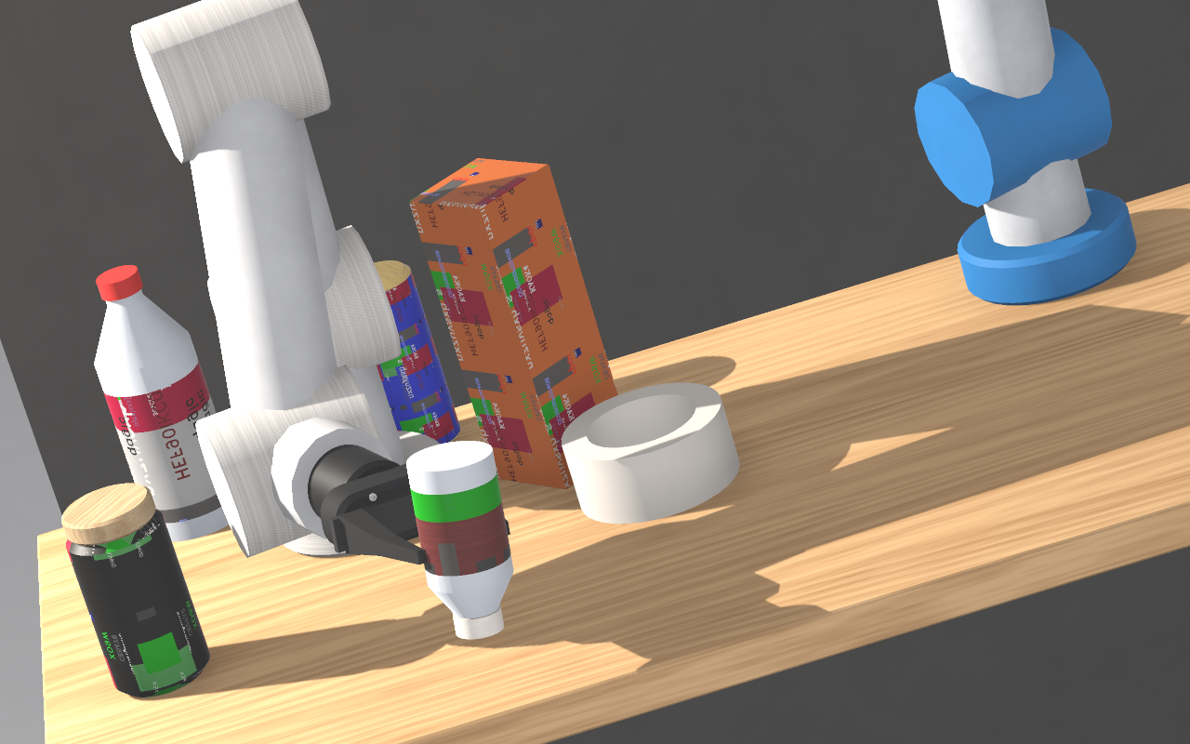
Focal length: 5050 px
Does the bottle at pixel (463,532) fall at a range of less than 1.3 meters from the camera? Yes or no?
no

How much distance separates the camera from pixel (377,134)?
3.86 meters

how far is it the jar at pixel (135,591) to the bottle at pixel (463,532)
0.32 meters

